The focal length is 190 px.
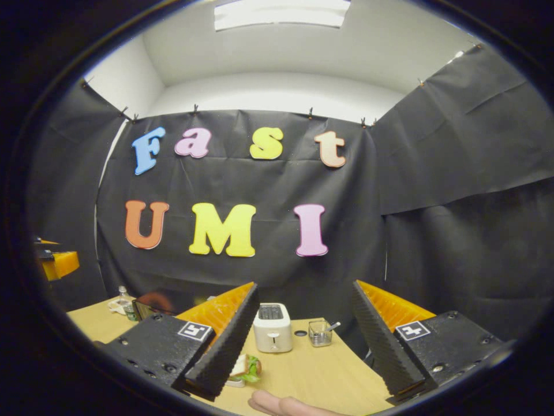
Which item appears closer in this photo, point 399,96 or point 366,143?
point 366,143

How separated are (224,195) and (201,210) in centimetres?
16.1

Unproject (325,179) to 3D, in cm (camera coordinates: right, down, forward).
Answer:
(28.0, -18.8, 105.1)

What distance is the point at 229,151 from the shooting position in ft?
3.515

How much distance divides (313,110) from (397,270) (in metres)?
1.367

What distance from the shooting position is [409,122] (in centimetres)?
74.0

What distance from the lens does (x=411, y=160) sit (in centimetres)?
75.1

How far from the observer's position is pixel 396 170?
0.875 metres

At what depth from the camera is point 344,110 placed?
4.276ft

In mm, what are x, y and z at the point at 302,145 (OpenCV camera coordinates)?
(151, -453, 1111)

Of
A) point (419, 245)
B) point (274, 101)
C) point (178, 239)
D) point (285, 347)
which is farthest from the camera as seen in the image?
point (274, 101)

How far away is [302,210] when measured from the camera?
997mm

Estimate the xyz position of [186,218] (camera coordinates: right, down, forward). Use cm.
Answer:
(-51.1, 6.0, 94.9)

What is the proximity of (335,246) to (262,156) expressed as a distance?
28.41 inches

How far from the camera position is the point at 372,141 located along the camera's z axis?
44.27 inches

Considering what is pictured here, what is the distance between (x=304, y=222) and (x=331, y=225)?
152 millimetres

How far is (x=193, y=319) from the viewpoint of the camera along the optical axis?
8.5 centimetres

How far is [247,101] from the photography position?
126.1 centimetres

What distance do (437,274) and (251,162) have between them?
3.840ft

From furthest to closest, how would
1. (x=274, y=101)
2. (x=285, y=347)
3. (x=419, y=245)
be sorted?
(x=274, y=101)
(x=419, y=245)
(x=285, y=347)

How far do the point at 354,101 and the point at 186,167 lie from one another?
161.2 centimetres

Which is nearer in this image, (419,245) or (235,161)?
(419,245)
